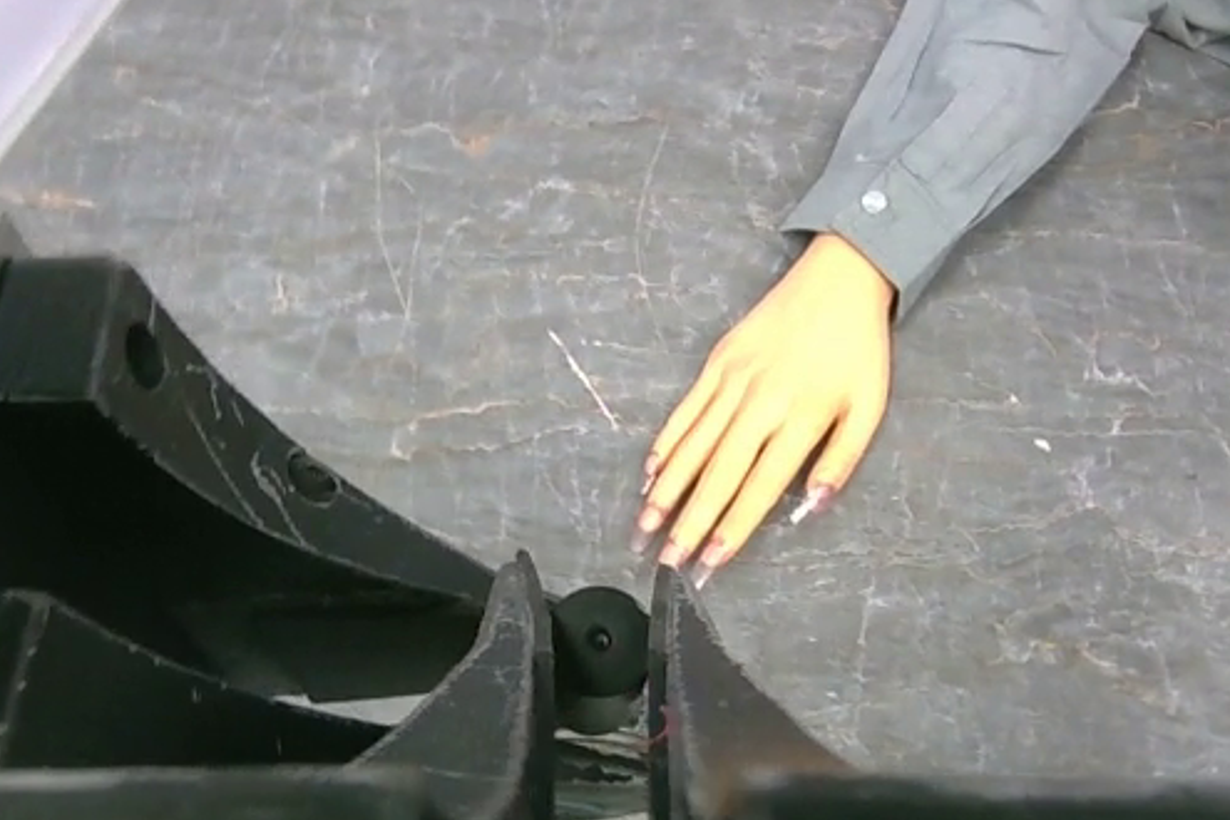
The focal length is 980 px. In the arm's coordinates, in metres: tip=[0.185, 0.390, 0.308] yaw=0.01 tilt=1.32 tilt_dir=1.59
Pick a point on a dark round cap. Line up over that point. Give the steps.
Dark round cap: at (602, 639)
Spot straight below the gripper: (649, 810)
Offset right in the picture: about -0.001 m
Offset up in the picture: about -0.008 m, ignoring height (the point only appears above the landing spot because of the viewpoint)
Picture right, in the arm's axes = (cos(yaw), sin(yaw)) = (cos(0.01), sin(0.01)) = (1.000, 0.010)
Picture up, in the arm's axes = (-sin(yaw), cos(yaw)) = (-0.010, 1.000)
Move = offset right * picture right + offset up * picture up = -0.001 * (1.000, 0.010) + (-0.008) * (-0.010, 1.000) = (-0.001, -0.008) m
New position = tip + move = (0.185, 0.390) + (-0.001, -0.008) = (0.184, 0.382) m
Distance to move = sqrt((-0.001)^2 + (-0.008)^2) = 0.008 m
Lined up to begin with (within 0.02 m)? 0.008 < 0.02, so yes
